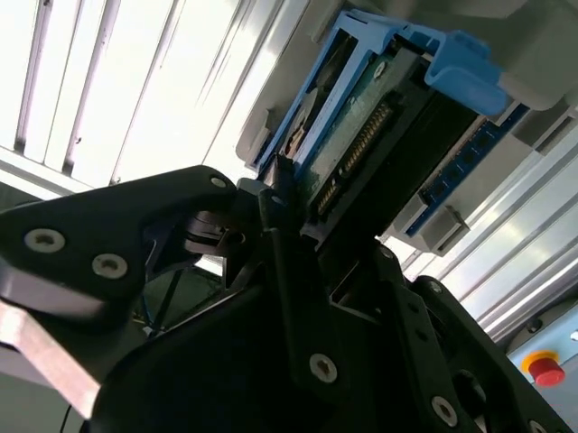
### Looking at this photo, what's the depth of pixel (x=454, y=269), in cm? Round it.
The depth is 36 centimetres.

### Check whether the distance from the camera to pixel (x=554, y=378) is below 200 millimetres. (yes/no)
no

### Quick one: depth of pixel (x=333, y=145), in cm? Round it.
Looks like 13 centimetres.

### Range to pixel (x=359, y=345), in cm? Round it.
About 8 centimetres.

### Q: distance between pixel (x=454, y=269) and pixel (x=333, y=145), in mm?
Estimated: 287 millimetres.

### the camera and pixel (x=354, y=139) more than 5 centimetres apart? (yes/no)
yes

